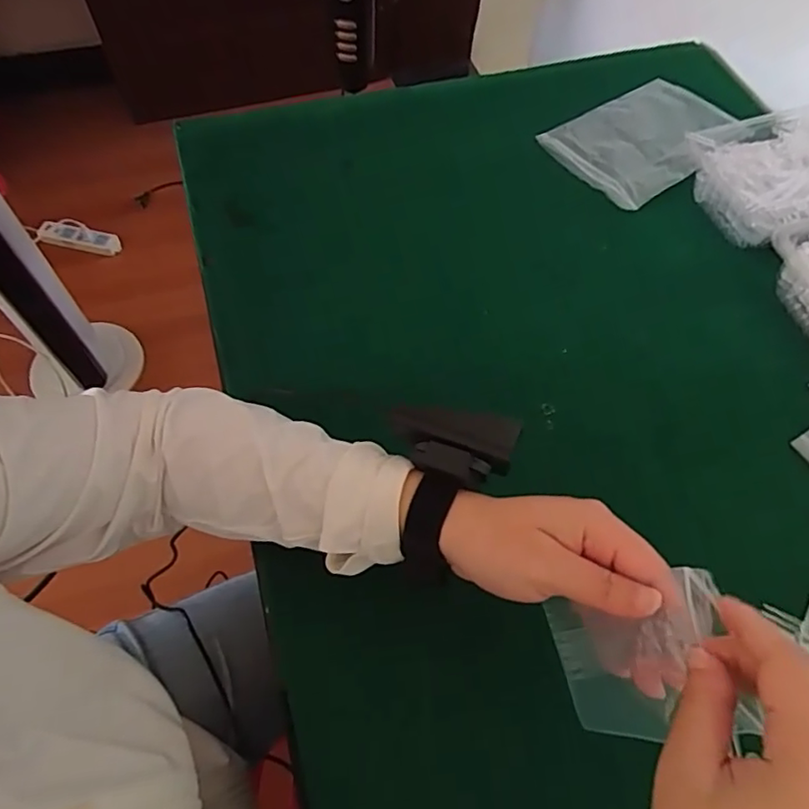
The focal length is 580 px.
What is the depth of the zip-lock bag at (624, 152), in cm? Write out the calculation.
Edge pixels: (536, 138), (734, 118)
True span ≈ 20.2 cm
Span in pixels = √((734 − 536)² + (138 − 118)²) = 199 px
Distance = focal length × true span / span in pixels = 580 × 20.2 / 199 = 58.9 cm
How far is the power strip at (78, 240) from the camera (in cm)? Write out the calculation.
Edge pixels: (36, 229), (122, 248)
True span ≈ 22.6 cm
Span in pixels = √((122 − 36)² + (248 − 229)²) = 88 px
Distance = focal length × true span / span in pixels = 580 × 22.6 / 88 = 149.0 cm
